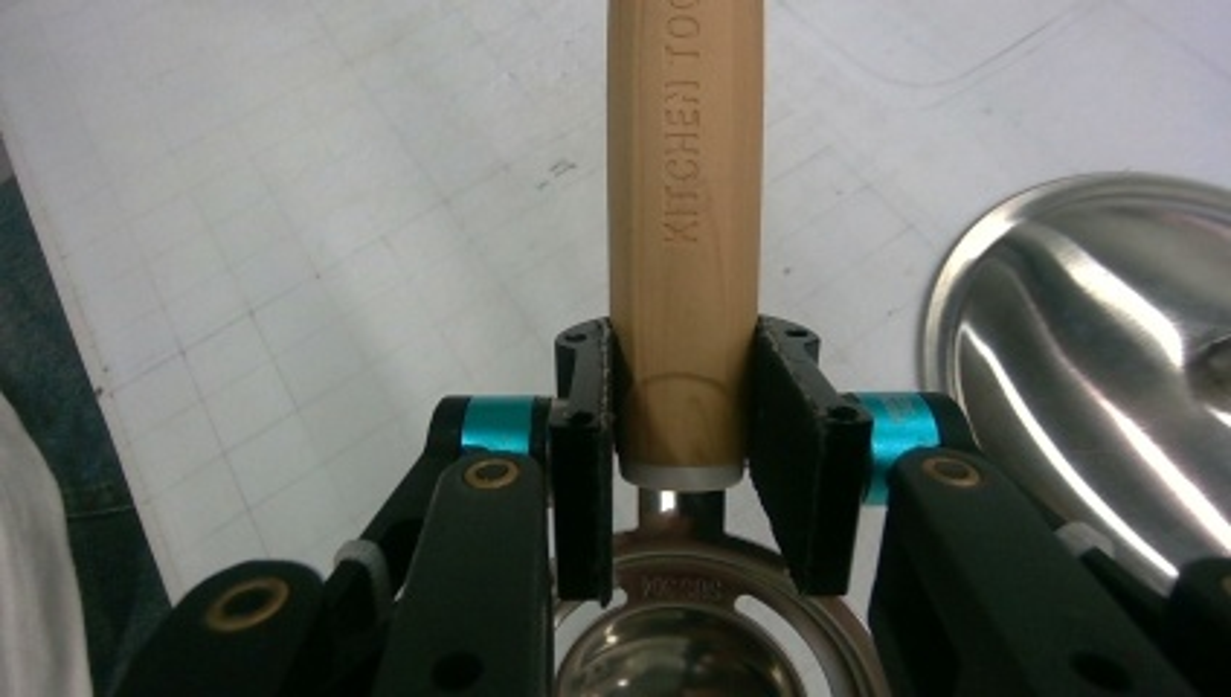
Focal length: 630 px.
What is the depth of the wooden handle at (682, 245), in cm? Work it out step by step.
Actual size ≈ 2.3 cm
Endpoints: (611, 245), (759, 245)
Apparent size = 759 - 611 = 148 px
Depth = focal length × actual size / apparent size = 630 × 2.3 / 148 = 9.8 cm
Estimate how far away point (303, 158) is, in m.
0.23
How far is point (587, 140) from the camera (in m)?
0.22
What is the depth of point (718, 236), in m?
0.09
